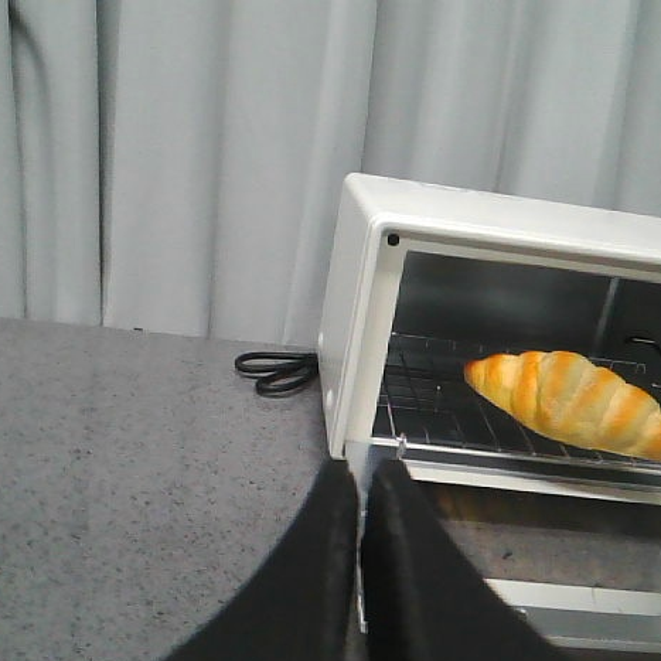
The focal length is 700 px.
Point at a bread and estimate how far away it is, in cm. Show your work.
Location: (565, 397)
Endpoints: (562, 442), (600, 366)
Span in the image = sqrt((600 - 562)**2 + (442 - 366)**2) = 85 px
True span ~ 5.8 cm
Depth = focal length * true span / span in the image = 700 * 5.8 / 85 = 47.8 cm
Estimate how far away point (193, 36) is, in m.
0.645
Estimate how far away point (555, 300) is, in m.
0.681
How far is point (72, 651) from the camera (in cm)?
33.7
